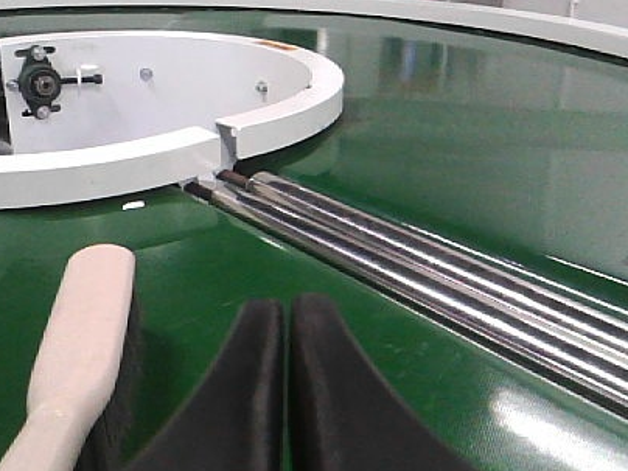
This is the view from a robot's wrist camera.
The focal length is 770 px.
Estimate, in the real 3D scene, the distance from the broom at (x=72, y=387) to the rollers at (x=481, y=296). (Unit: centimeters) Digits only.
28.5
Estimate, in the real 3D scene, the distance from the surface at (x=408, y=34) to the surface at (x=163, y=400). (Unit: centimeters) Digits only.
109.5
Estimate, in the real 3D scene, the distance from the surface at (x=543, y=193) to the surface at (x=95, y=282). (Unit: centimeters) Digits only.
42.5
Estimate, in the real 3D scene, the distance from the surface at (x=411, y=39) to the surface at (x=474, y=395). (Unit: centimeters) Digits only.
101.0
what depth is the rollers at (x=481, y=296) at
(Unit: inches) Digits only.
20.2
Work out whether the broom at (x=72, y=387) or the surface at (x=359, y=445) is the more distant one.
broom at (x=72, y=387)
